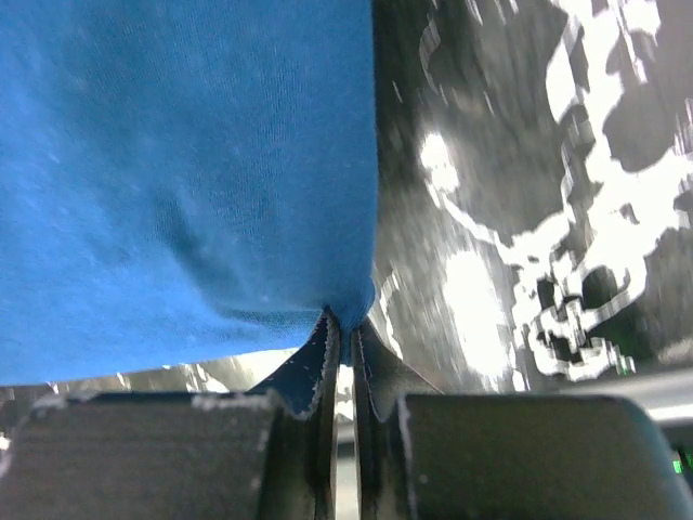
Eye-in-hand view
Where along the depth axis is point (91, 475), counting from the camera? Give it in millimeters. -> 30mm.
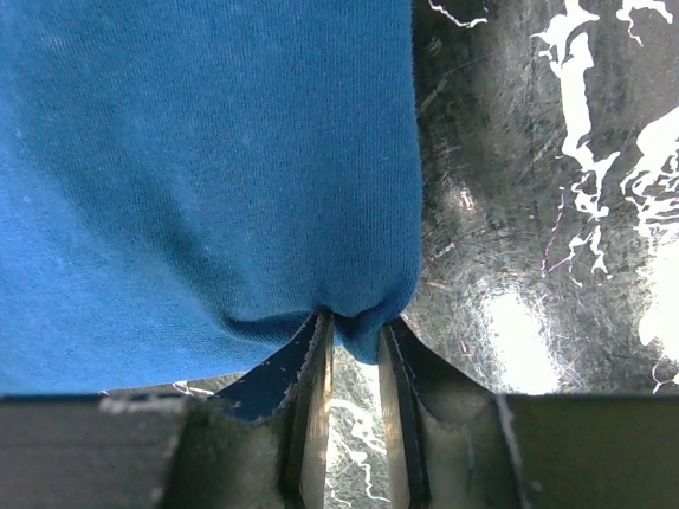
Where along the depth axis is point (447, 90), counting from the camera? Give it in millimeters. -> 112mm.
